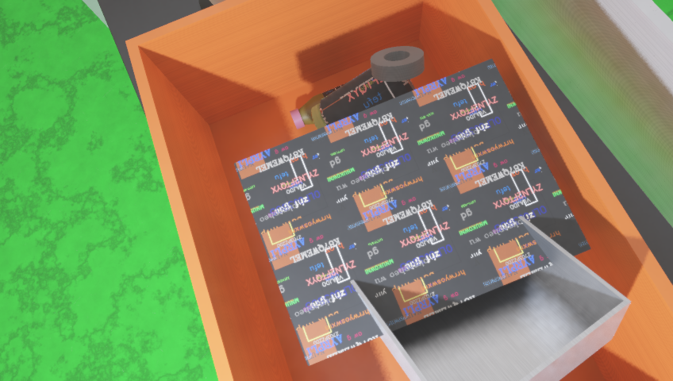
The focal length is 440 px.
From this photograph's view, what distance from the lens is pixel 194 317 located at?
135.2 centimetres

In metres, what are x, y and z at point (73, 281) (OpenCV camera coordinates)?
(-0.859, 0.297, 1.430)

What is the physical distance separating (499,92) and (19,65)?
76.41 inches

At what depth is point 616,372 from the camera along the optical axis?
1.687 feet

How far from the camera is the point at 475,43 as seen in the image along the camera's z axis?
1.732 ft

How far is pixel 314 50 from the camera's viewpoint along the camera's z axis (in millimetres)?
648

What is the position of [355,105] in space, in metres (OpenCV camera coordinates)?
(0.026, -0.114, 0.586)

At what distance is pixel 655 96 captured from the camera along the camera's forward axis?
0.601 m

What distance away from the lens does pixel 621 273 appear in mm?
422

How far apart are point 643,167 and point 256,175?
2.023 ft

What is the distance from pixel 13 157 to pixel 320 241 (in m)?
1.662

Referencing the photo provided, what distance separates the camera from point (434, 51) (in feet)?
2.222

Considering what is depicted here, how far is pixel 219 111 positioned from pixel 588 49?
1.907 feet

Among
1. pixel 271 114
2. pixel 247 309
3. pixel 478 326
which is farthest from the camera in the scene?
pixel 271 114

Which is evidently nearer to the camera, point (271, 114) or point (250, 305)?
point (250, 305)

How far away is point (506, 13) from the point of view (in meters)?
0.820

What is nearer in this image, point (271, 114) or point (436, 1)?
point (436, 1)

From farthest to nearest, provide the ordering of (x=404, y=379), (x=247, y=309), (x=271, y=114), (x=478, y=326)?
(x=271, y=114), (x=404, y=379), (x=247, y=309), (x=478, y=326)

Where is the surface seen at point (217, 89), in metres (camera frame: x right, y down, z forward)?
(-0.176, -0.149, 0.645)

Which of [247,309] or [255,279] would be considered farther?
[255,279]

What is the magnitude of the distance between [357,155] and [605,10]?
0.447 m

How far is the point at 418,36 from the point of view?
0.717 m

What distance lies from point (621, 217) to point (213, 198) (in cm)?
45.2
